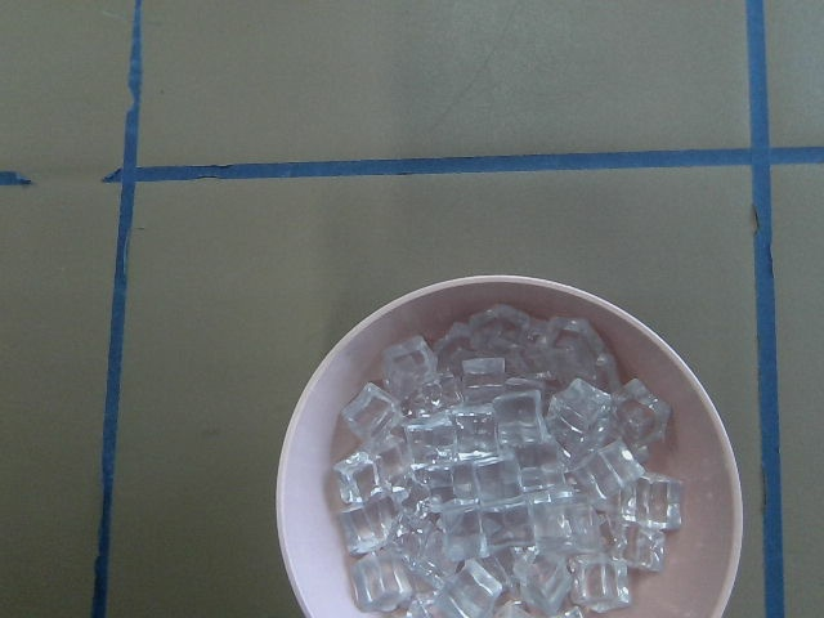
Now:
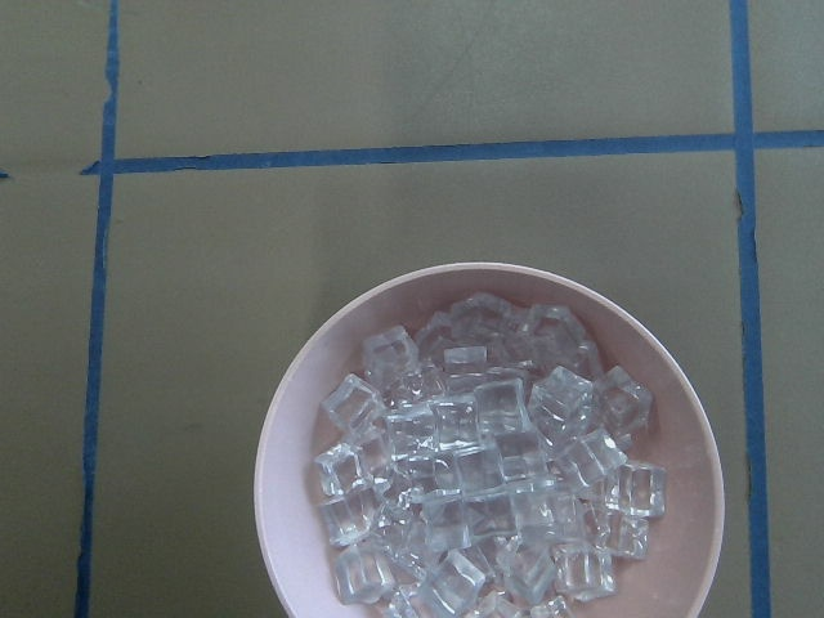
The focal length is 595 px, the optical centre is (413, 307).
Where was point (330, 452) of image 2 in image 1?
[348, 460]
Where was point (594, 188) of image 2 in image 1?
[611, 201]
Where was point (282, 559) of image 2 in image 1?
[303, 566]
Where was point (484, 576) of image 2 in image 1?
[501, 585]
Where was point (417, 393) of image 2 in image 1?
[436, 403]
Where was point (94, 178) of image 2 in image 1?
[116, 185]
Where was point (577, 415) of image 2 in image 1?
[595, 427]
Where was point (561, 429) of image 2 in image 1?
[580, 441]
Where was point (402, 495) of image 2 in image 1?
[419, 503]
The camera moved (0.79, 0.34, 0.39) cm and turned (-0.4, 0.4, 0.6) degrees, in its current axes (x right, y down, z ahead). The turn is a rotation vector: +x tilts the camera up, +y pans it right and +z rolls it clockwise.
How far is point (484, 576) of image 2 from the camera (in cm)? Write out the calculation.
Match in image 1: (501, 585)
Lens distortion: small
Corrected for the turn = (501, 585) rotated by (0.4, -0.4, -0.6) degrees = (499, 579)
Disparity in x = 499 - 484 = 15 px
Pixels from centre = 499 - 413 = 86 px
Depth = (focal length · move right - pixels from centre · move ahead) / disparity = (595 · 0.79 - 86 · 0.39) / 15 = (470.05 - 33.54) / 15 = 436.51 / 15 = 29.1 cm
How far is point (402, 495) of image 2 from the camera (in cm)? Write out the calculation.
Match in image 1: (419, 503)
Lens distortion: small
Corrected for the turn = (419, 503) rotated by (0.4, -0.4, -0.6) degrees = (417, 498)
Disparity in x = 417 - 402 = 15 px
Pixels from centre = 417 - 413 = 4 px
Depth = (focal length · move right - pixels from centre · move ahead) / disparity = (595 · 0.79 - 4 · 0.39) / 15 = (470.05 - 1.56) / 15 = 468.49 / 15 = 31.2 cm
